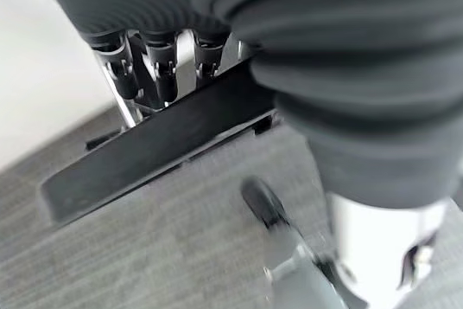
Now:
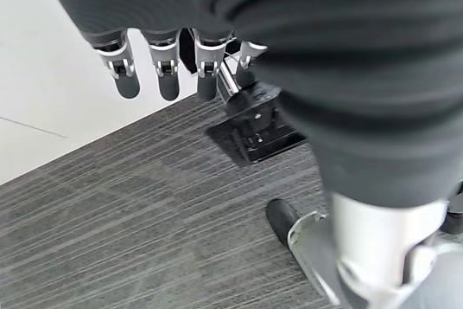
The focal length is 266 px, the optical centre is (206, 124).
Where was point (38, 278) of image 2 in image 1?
[27, 273]
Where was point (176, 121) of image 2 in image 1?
hidden
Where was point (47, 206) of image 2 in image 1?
[20, 205]
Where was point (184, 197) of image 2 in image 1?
[157, 184]
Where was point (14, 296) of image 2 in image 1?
[7, 291]
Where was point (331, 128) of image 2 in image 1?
on the gripper
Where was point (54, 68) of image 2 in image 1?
out of view
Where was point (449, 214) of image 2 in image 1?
hidden
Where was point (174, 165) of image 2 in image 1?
hidden
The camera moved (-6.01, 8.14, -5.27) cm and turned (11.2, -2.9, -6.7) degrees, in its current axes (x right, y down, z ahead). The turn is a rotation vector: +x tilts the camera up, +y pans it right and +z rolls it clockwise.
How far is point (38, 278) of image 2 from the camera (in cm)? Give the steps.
Same point in image 1: (27, 273)
Lens distortion: small
Corrected for the turn = (27, 273) rotated by (-11.2, 2.9, 6.7) degrees = (3, 318)
Parallax in y = 318 - 278 = 40 px
Pixels from centre = 318 - 124 = 194 px
Depth = (focal length * move down - pixels from centre * move ahead) / parallax = (266 * 8.14 - 194 * (-5.27)) / 40 = (2165.24 - (-1022.38)) / 40 = 3187.62 / 40 = 79.7 cm
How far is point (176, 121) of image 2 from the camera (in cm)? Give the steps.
Same point in image 1: hidden, so can't triangulate
Depth ≈ 78.3 cm
